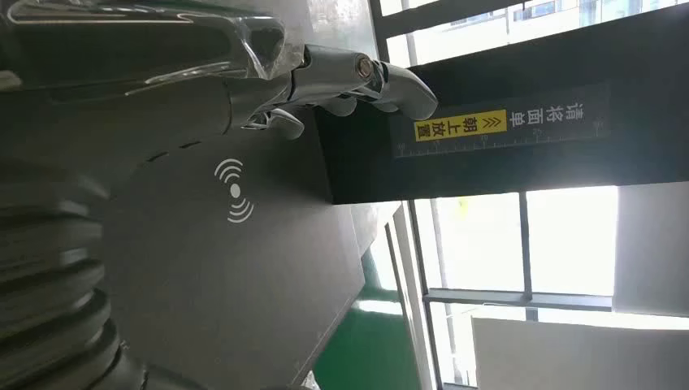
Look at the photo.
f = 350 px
Input: What is the distance between the camera and the surface at 682,114?
Output: around 0.269 meters
Input: camera to the surface at 587,43 distance pls
Output: around 0.280 meters
Input: Give the 3D distance separating the surface at 595,39 and the surface at 571,67.
Output: around 0.025 meters
Input: How much distance separates the camera from the surface at 655,145?
Output: around 0.280 meters
Input: How far is the surface at 649,60 from the surface at 587,43?
Output: around 0.046 meters
Input: Could you estimate how far the surface at 652,65 is from the camera?
Output: around 0.269 meters
Input: So how far away from us is the surface at 649,60 in this picture?
Output: around 0.269 meters
